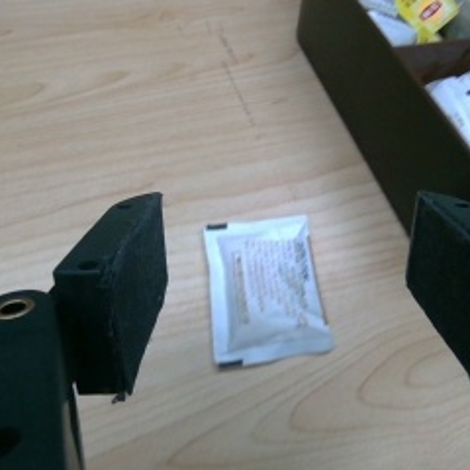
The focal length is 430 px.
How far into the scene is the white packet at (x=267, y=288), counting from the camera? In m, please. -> Around 0.188 m
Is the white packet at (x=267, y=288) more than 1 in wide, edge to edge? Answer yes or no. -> Yes
